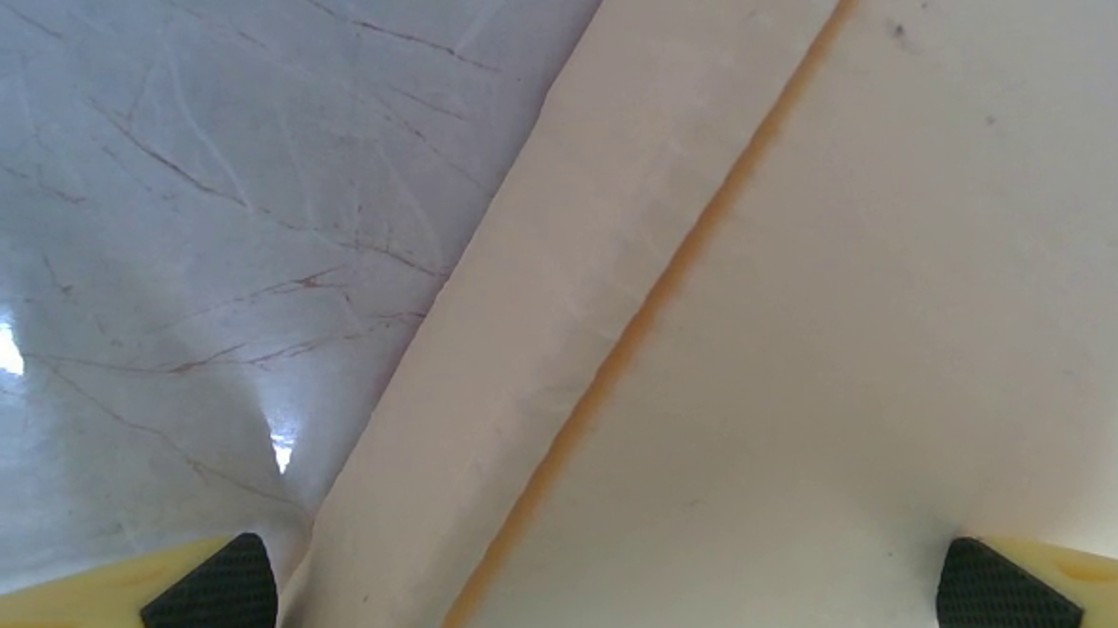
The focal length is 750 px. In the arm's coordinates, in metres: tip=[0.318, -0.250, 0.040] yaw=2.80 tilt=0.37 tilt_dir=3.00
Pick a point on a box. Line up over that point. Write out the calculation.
Box: pixel (858, 309)
Where the gripper would land: (605, 574)
Error right in the picture ≈ 0.035 m
Error up in the picture ≈ 0.029 m
Picture right, in the arm's axes = (cos(yaw), sin(yaw)) = (cos(2.80), sin(2.80)) = (-0.942, 0.335)
Picture up, in the arm's axes = (-sin(yaw), cos(yaw)) = (-0.335, -0.942)
Move = error right * picture right + error up * picture up = 0.035 * (-0.942, 0.335) + 0.029 * (-0.335, -0.942) = (-0.043, -0.016) m
New position = tip + move = (0.318, -0.250) + (-0.043, -0.016) = (0.275, -0.266) m
Distance to move = sqrt((-0.043)^2 + (-0.016)^2) = 0.046 m
Already lined up (within 0.02 m)? 0.046 >= 0.02, so no
